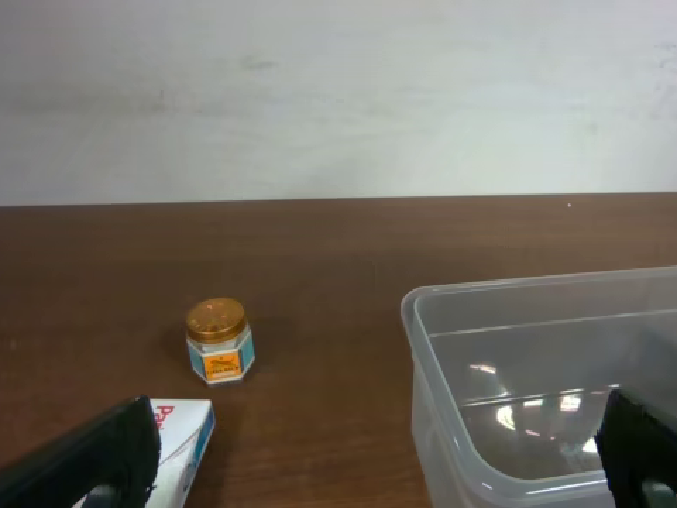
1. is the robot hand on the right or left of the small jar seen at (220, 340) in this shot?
right
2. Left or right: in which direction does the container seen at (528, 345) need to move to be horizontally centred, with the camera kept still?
left
